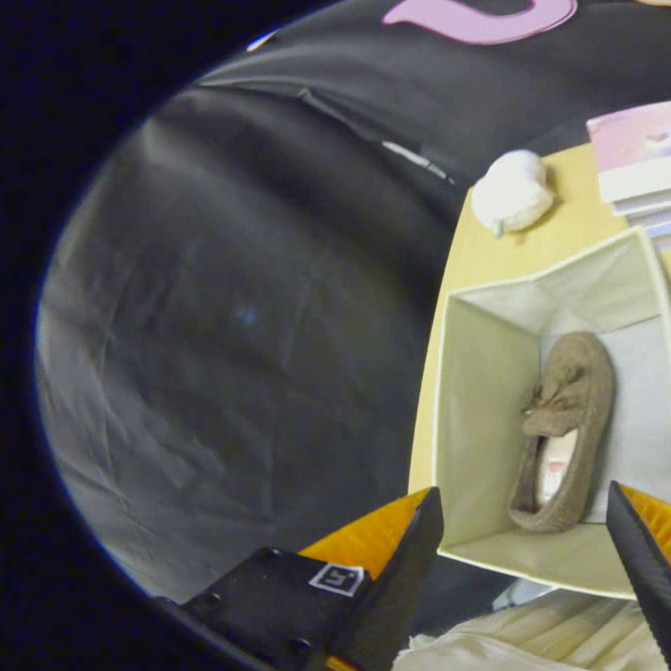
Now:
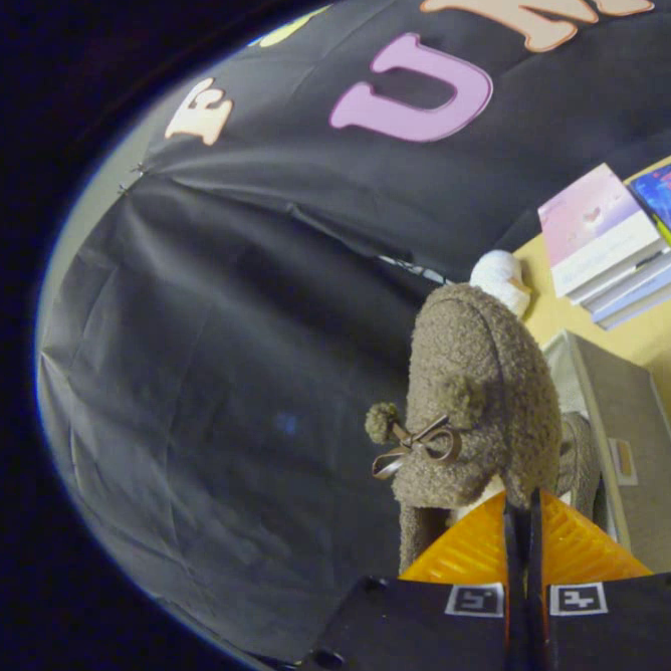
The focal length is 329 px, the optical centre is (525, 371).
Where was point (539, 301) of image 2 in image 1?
[561, 209]
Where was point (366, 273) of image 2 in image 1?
[364, 157]
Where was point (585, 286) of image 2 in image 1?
[637, 199]
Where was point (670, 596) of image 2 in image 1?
on the gripper
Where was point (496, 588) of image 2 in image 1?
on the gripper
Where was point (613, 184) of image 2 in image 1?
out of view
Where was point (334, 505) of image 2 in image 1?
[280, 413]
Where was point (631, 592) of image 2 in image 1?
on the gripper
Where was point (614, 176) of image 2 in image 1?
out of view
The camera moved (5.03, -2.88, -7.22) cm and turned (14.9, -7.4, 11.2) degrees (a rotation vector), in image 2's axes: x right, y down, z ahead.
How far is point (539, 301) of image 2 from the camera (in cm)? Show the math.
In image 1: (561, 209)
Lens distortion: too large to triangulate
Depth by eye ≈ 59.2 cm
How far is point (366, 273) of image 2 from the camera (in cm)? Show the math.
In image 1: (364, 157)
Lens distortion: too large to triangulate
Depth by eye ≈ 75.1 cm
